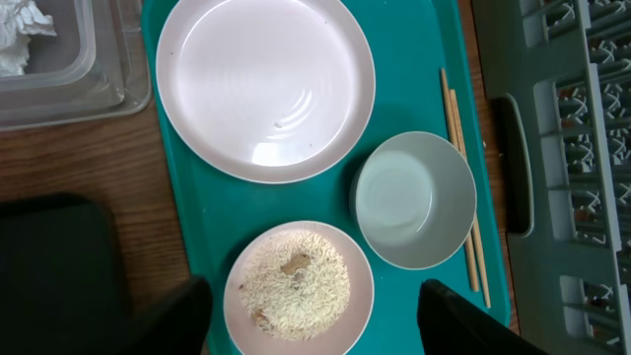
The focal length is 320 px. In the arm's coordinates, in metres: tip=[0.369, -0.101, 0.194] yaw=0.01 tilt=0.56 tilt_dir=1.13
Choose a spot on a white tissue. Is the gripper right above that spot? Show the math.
White tissue: at (23, 20)
Spot straight below the gripper: (256, 225)
Gap right in the picture ≈ -0.161 m
Gap up in the picture ≈ 0.143 m
Picture right, in the arm's axes = (cos(yaw), sin(yaw)) = (cos(0.01), sin(0.01)) = (1.000, 0.010)
Picture up, in the arm's axes = (-sin(yaw), cos(yaw)) = (-0.010, 1.000)
Move = gap right * picture right + gap up * picture up = -0.161 * (1.000, 0.010) + 0.143 * (-0.010, 1.000) = (-0.162, 0.141) m
Target = tip + move = (0.369, -0.101) + (-0.162, 0.141) = (0.207, 0.040) m
Length of the move = sqrt((-0.162)^2 + 0.141^2) = 0.215 m
Lined up (within 0.02 m)? 0.215 >= 0.02, so no
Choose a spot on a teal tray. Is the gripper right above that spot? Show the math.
Teal tray: at (231, 208)
Spot straight below the gripper: (256, 225)
Gap right in the picture ≈ -0.022 m
Gap up in the picture ≈ 0.014 m
Picture right, in the arm's axes = (cos(yaw), sin(yaw)) = (cos(0.01), sin(0.01)) = (1.000, 0.010)
Picture up, in the arm's axes = (-sin(yaw), cos(yaw)) = (-0.010, 1.000)
Move = gap right * picture right + gap up * picture up = -0.022 * (1.000, 0.010) + 0.014 * (-0.010, 1.000) = (-0.022, 0.014) m
Target = tip + move = (0.369, -0.101) + (-0.022, 0.014) = (0.347, -0.087) m
Length of the move = sqrt((-0.022)^2 + 0.014^2) = 0.026 m
Lined up (within 0.02 m)? 0.026 >= 0.02, so no
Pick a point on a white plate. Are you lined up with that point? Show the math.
White plate: at (266, 68)
Spot straight below the gripper: (256, 225)
Gap right in the picture ≈ 0.006 m
Gap up in the picture ≈ 0.140 m
Picture right, in the arm's axes = (cos(yaw), sin(yaw)) = (cos(0.01), sin(0.01)) = (1.000, 0.010)
Picture up, in the arm's axes = (-sin(yaw), cos(yaw)) = (-0.010, 1.000)
Move = gap right * picture right + gap up * picture up = 0.006 * (1.000, 0.010) + 0.140 * (-0.010, 1.000) = (0.005, 0.140) m
Target = tip + move = (0.369, -0.101) + (0.005, 0.140) = (0.374, 0.039) m
Length of the move = sqrt(0.005^2 + 0.140^2) = 0.140 m
Lined up (within 0.02 m)? 0.140 >= 0.02, so no
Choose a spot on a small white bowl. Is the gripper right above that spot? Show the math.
Small white bowl: at (412, 191)
Spot straight below the gripper: (256, 225)
Gap right in the picture ≈ 0.155 m
Gap up in the picture ≈ 0.031 m
Picture right, in the arm's axes = (cos(yaw), sin(yaw)) = (cos(0.01), sin(0.01)) = (1.000, 0.010)
Picture up, in the arm's axes = (-sin(yaw), cos(yaw)) = (-0.010, 1.000)
Move = gap right * picture right + gap up * picture up = 0.155 * (1.000, 0.010) + 0.031 * (-0.010, 1.000) = (0.155, 0.033) m
Target = tip + move = (0.369, -0.101) + (0.155, 0.033) = (0.524, -0.068) m
Length of the move = sqrt(0.155^2 + 0.033^2) = 0.158 m
Lined up (within 0.02 m)? 0.158 >= 0.02, so no
